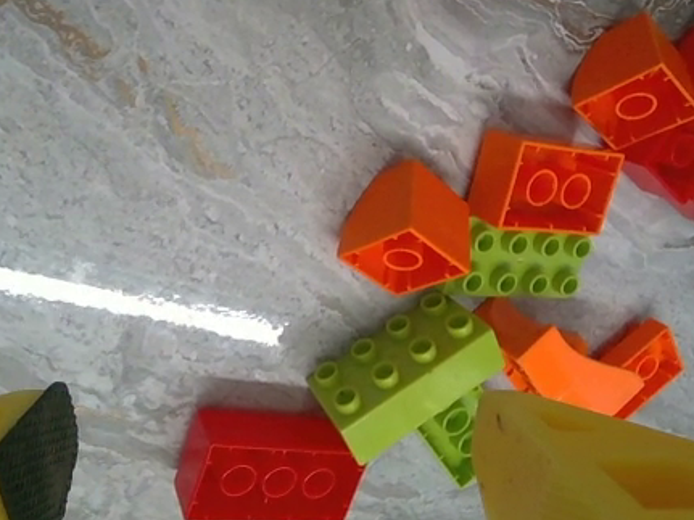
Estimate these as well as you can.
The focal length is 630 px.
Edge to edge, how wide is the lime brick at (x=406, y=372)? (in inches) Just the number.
1.4
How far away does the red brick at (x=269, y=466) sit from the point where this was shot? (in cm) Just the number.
21.9
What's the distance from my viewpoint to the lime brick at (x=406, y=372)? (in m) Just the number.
0.217
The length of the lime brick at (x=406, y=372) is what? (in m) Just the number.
0.064
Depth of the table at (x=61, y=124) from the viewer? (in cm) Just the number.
18.2
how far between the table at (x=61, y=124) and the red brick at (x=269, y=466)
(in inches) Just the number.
5.3
